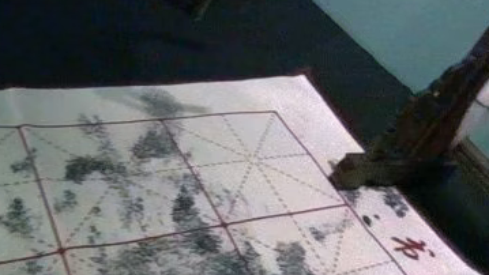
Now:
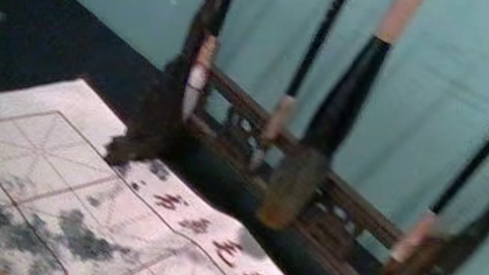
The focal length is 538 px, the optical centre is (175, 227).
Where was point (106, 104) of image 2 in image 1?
[331, 108]
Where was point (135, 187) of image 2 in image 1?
[367, 222]
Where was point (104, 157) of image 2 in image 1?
[329, 176]
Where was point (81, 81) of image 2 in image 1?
[301, 76]
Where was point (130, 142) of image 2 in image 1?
[369, 163]
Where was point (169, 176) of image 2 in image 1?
[408, 212]
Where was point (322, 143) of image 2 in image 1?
out of view
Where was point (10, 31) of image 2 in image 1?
[222, 11]
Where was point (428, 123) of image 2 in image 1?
out of view
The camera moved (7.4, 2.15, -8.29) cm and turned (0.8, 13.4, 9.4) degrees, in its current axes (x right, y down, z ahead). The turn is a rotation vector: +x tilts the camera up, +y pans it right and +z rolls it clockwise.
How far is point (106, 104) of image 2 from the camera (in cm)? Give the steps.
Same point in image 1: (331, 108)
Lens distortion: small
With the camera's turn undone = (331, 108) rotated by (-0.8, -13.4, -9.4) degrees = (181, 107)
Disparity in x = 181 - 106 = 75 px
Pixels from centre = 181 - 175 = 6 px
Depth = (focal length × move right - pixels from centre × move ahead) / disparity = (538 × 7.4 - 6 × (-8.29)) / 75 = (3981.2 - (-49.74)) / 75 = 4030.94 / 75 = 53.7 cm
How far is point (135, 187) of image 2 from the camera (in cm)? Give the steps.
Same point in image 1: (367, 222)
Lens distortion: small
With the camera's turn undone = (367, 222) rotated by (-0.8, -13.4, -9.4) degrees = (232, 210)
Disparity in x = 232 - 135 = 97 px
Pixels from centre = 232 - 175 = 57 px
Depth = (focal length × move right - pixels from centre × move ahead) / disparity = (538 × 7.4 - 57 × (-8.29)) / 97 = (3981.2 - (-472.53)) / 97 = 4453.73 / 97 = 45.9 cm
